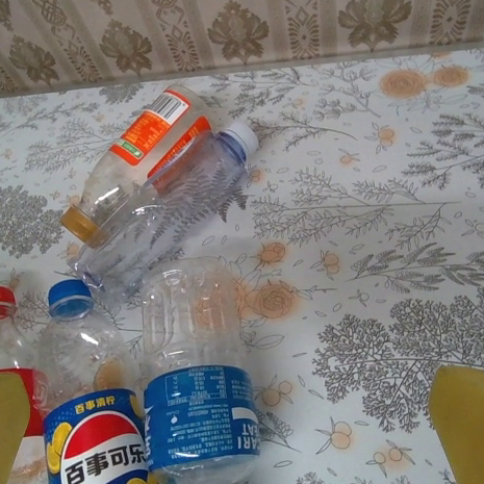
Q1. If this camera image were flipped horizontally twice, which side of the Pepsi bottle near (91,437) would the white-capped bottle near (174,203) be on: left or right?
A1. right

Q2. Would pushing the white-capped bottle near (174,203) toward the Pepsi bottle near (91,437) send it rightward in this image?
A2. no

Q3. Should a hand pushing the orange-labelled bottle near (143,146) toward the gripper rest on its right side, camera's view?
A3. no

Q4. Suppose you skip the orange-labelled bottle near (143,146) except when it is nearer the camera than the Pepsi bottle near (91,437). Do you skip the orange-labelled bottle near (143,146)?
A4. yes

